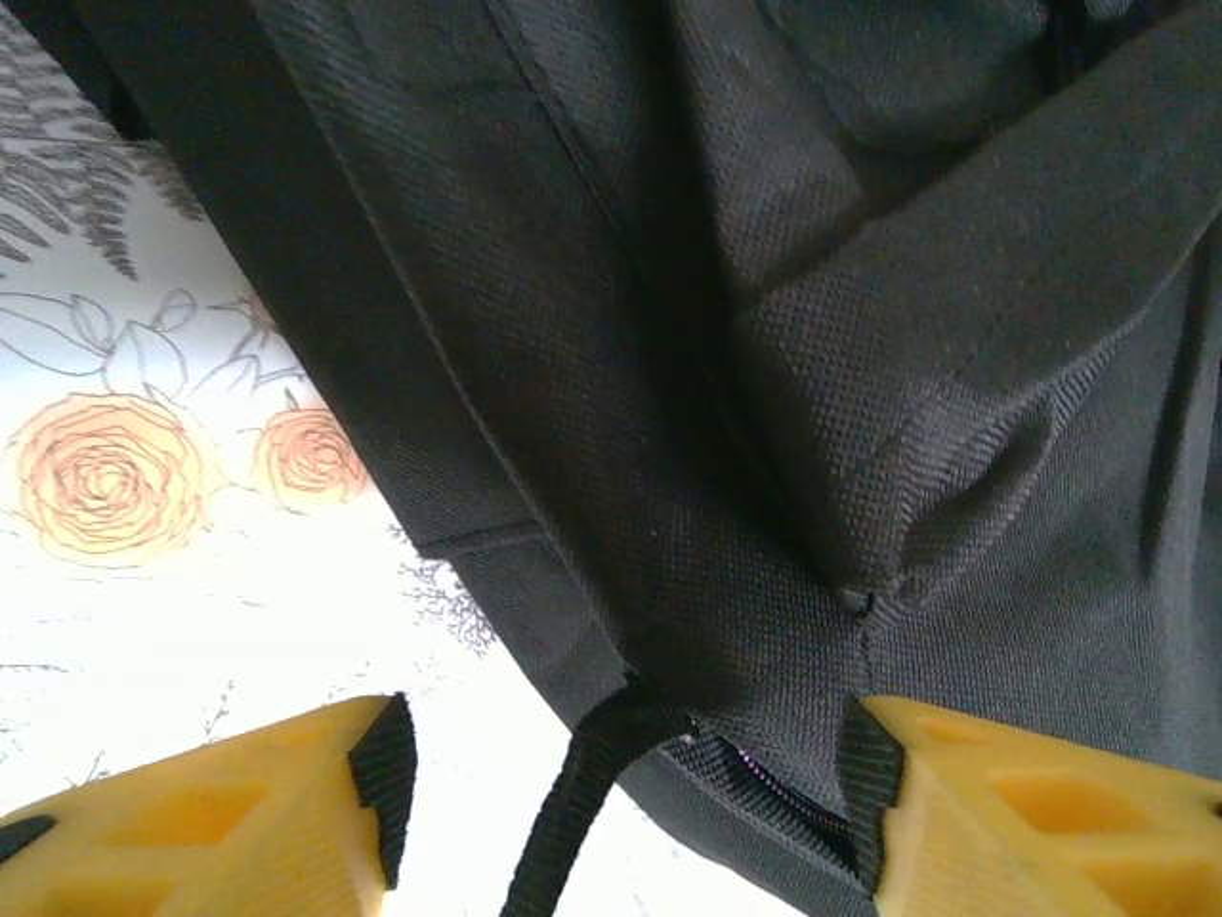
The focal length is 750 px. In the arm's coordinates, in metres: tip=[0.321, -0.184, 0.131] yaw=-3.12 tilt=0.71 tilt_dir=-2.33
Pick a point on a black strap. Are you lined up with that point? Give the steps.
Black strap: at (573, 822)
Going straight down, the gripper lands at: (607, 719)
Error right in the picture ≈ -0.007 m
Error up in the picture ≈ -0.011 m
Picture right, in the arm's axes = (cos(yaw), sin(yaw)) = (cos(-3.12), sin(-3.12)) = (-1.000, -0.022)
Picture up, in the arm's axes = (-sin(yaw), cos(yaw)) = (0.022, -1.000)
Move = error right * picture right + error up * picture up = -0.007 * (-1.000, -0.022) + (-0.011) * (0.022, -1.000) = (0.007, 0.011) m
New position = tip + move = (0.321, -0.184) + (0.007, 0.011) = (0.328, -0.173) m
Length of the move = sqrt(0.007^2 + 0.011^2) = 0.013 m
Lined up (within 0.02 m)? 0.013 < 0.02, so yes
